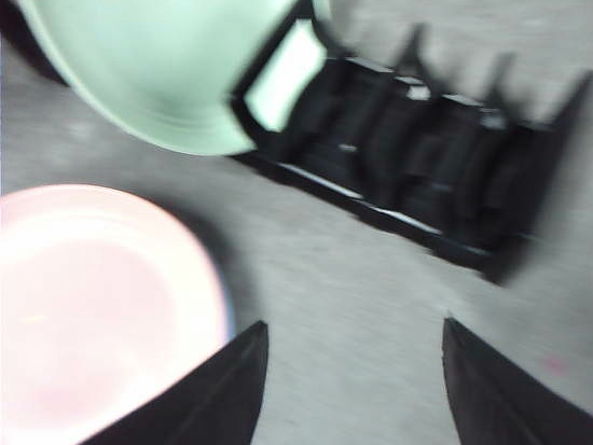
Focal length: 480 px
Q1. how far till the fingertips are even with the green plate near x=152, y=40
(Unit: centimetres) Round it. Return JSON.
A1. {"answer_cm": 22}

Q2. Is the target, the green plate, left or right of where the fingers are? Return JSON.
A2. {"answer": "left"}

